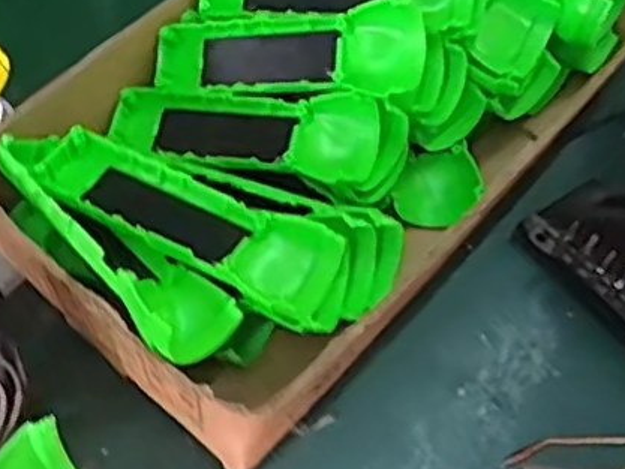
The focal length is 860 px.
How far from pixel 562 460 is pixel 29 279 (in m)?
0.289

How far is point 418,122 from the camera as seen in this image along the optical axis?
50.5cm

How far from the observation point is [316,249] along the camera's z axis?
0.419 metres

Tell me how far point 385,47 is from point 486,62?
0.081 meters

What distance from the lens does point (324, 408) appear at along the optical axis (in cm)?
47.7

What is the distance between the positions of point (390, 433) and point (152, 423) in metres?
0.127

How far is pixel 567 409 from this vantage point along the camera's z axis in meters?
0.497

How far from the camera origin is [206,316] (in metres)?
0.415

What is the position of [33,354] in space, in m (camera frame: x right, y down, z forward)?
(-0.153, 0.066, 0.465)

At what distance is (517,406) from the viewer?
1.627 ft

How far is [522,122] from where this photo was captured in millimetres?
590

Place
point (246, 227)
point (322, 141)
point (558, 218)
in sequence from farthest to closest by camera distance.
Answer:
1. point (558, 218)
2. point (322, 141)
3. point (246, 227)

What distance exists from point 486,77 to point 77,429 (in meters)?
0.305

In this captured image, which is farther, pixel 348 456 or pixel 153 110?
pixel 153 110

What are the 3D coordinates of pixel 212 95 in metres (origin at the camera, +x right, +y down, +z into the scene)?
(-0.060, -0.083, 0.506)

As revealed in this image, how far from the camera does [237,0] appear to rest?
53.4 centimetres

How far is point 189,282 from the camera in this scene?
0.420 meters

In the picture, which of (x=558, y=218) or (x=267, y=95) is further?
(x=558, y=218)

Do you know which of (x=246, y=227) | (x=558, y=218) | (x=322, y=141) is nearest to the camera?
(x=246, y=227)

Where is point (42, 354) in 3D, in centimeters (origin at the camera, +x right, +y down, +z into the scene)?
(-14.9, 6.6, 46.7)

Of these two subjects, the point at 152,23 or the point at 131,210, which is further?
the point at 152,23

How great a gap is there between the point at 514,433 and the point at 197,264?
194 millimetres

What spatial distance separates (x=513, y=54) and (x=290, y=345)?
0.727 feet
